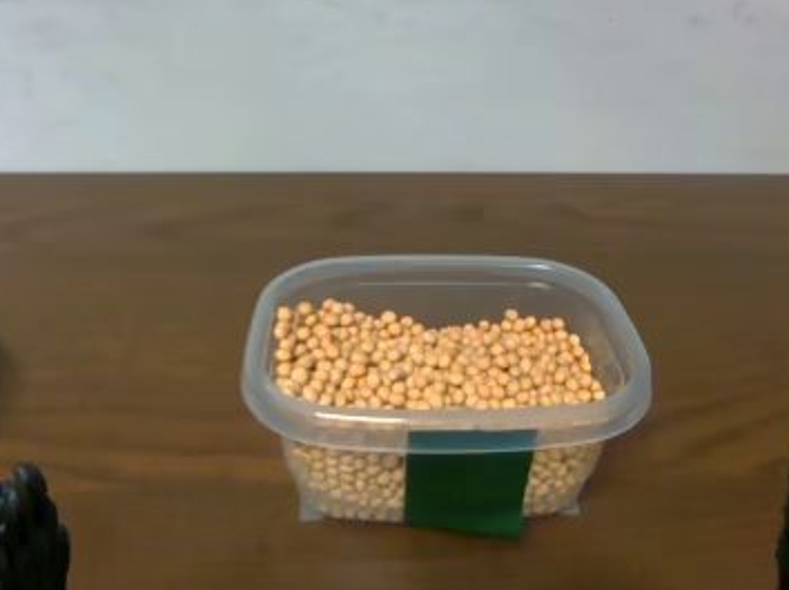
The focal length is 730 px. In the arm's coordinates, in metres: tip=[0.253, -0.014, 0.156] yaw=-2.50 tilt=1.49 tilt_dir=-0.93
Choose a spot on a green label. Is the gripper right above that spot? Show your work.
Green label: at (464, 486)
Spot straight below the gripper: below the image
Gap right in the image ≈ 0.023 m
Gap up in the image ≈ 0.135 m
Image right, in the arm's axes = (cos(yaw), sin(yaw)) = (cos(-2.50), sin(-2.50)) = (-0.801, -0.598)
Image up, in the arm's axes = (-sin(yaw), cos(yaw)) = (0.598, -0.801)
Move = gap right × image right + gap up × image up = 0.023 × (-0.801, -0.598) + 0.135 × (0.598, -0.801) = (0.062, -0.122) m
Target = tip + move = (0.253, -0.014) + (0.062, -0.122) = (0.315, -0.136) m
Distance to move = √(0.062² + (-0.122)²) = 0.137 m
Lined up (within 0.02 m)? 0.137 ≥ 0.02, so no
